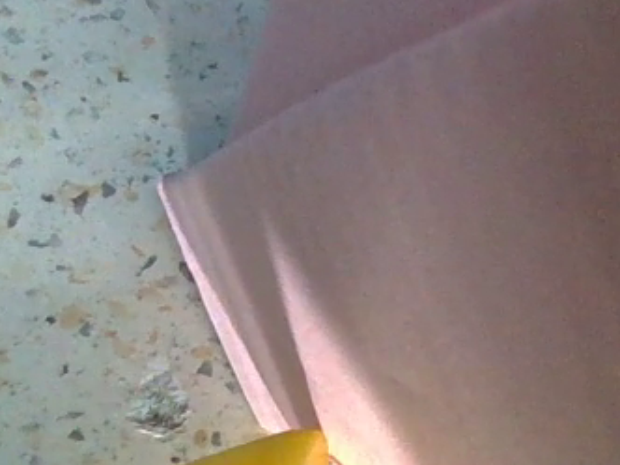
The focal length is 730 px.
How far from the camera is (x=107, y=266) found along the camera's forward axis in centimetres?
11.3

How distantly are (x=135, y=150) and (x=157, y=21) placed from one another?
0.072ft

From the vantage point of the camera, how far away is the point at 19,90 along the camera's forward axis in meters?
0.112

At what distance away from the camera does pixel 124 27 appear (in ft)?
0.389

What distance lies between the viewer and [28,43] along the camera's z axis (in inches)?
4.46

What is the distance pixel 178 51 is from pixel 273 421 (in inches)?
2.39

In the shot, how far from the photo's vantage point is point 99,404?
0.110 metres

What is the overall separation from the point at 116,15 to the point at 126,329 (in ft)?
0.160

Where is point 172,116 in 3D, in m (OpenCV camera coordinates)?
(-0.021, -0.019, 0.119)

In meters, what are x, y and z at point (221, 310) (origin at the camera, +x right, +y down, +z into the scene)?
(-0.013, 0.012, 0.113)

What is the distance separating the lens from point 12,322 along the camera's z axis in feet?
0.352

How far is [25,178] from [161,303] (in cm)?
2.6

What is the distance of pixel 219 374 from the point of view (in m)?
0.116

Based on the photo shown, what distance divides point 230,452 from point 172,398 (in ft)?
0.098

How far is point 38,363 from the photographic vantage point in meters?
0.108

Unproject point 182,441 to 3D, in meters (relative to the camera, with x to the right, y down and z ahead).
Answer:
(-0.018, 0.031, 0.113)

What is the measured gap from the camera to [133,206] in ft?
0.378
